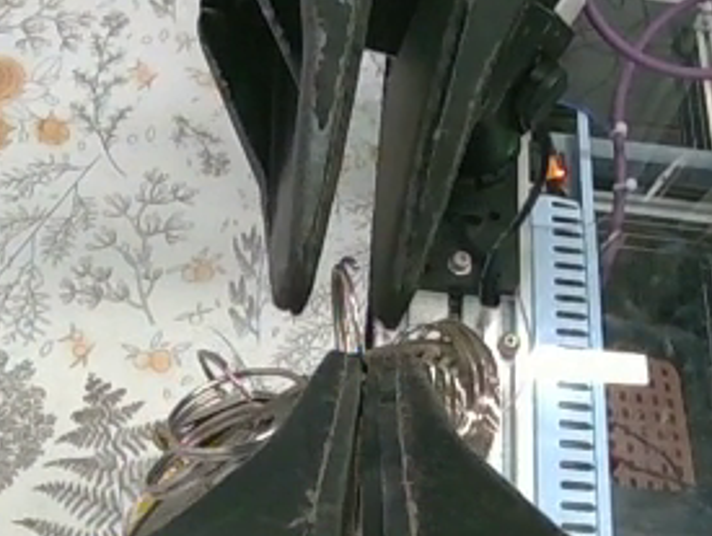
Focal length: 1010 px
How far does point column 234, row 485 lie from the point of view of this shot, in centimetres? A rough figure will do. Approximately 9 centimetres.
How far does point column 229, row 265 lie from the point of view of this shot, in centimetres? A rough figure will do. Approximately 57 centimetres.
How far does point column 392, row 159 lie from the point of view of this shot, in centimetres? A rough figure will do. Approximately 17 centimetres.
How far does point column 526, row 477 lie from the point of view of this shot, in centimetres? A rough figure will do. Approximately 53 centimetres.
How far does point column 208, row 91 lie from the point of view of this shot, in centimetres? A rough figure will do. Approximately 63 centimetres.
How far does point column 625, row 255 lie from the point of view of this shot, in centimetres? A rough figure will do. Approximately 61 centimetres.
